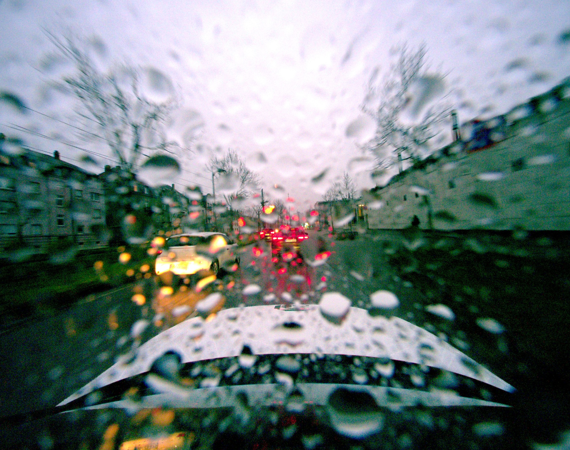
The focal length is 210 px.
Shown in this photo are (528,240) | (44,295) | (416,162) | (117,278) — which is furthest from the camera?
(528,240)

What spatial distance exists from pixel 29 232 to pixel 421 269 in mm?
47472

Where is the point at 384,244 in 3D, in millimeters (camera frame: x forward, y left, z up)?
(12885, -5769, -1218)

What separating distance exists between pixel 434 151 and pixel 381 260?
4.99 meters

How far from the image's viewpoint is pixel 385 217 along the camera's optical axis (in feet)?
95.2

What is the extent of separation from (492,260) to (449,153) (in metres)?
3.83

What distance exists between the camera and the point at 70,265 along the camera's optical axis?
40.3ft

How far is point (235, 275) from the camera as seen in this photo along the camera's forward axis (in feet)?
24.1

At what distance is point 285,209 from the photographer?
9491 mm

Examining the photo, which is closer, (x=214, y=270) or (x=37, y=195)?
(x=214, y=270)

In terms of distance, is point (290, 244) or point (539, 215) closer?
point (290, 244)

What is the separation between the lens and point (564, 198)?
9.03m

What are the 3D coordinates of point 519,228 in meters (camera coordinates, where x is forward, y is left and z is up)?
(10.98, -11.88, -0.25)

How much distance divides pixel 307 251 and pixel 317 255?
51 cm

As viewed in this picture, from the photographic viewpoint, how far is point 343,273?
6.80m

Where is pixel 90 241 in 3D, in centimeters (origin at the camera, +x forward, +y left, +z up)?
(3908, 3628, -318)

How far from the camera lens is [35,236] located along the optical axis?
31032 millimetres

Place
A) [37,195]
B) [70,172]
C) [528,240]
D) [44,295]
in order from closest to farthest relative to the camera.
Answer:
[44,295] → [528,240] → [37,195] → [70,172]

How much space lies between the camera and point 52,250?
3270cm

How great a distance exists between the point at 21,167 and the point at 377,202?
50.7m

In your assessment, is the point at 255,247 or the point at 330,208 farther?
the point at 330,208

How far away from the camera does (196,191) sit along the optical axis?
1403 inches

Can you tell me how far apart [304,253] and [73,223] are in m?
46.1
